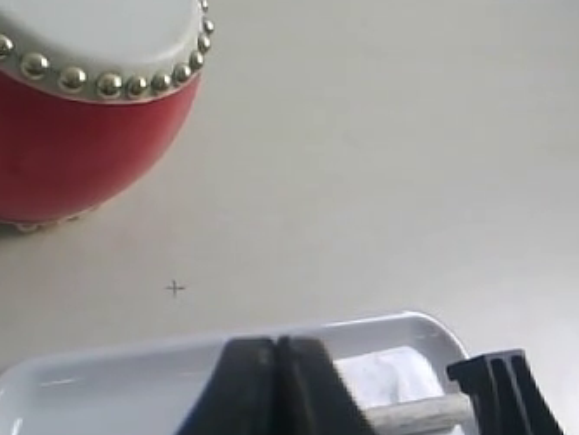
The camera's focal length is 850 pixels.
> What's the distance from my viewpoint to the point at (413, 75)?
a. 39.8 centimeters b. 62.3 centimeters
b
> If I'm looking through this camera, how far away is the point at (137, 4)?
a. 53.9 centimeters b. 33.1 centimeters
b
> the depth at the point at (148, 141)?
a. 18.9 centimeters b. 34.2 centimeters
b
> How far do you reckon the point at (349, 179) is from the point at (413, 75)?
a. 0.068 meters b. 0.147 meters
b
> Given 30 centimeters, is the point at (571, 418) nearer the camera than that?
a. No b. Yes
a
